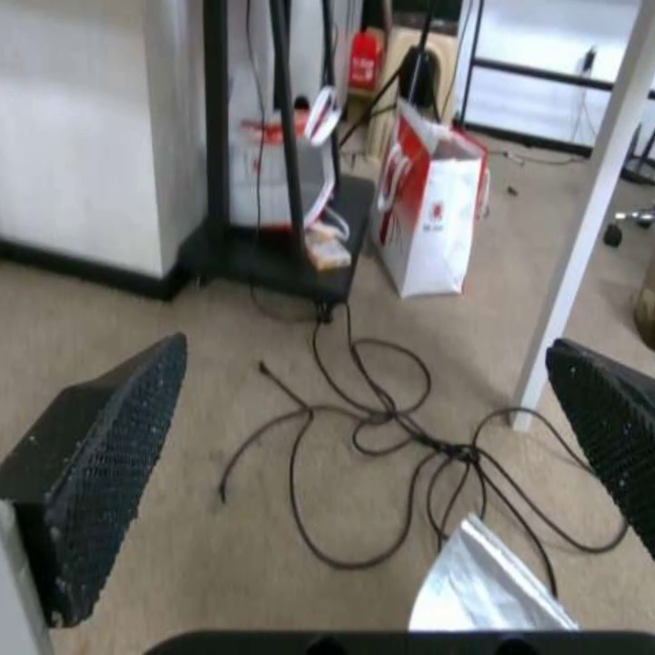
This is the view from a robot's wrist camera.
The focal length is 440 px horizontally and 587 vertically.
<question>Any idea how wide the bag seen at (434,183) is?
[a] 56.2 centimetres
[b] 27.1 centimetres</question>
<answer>b</answer>
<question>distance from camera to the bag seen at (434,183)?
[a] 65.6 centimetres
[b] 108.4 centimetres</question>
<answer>b</answer>
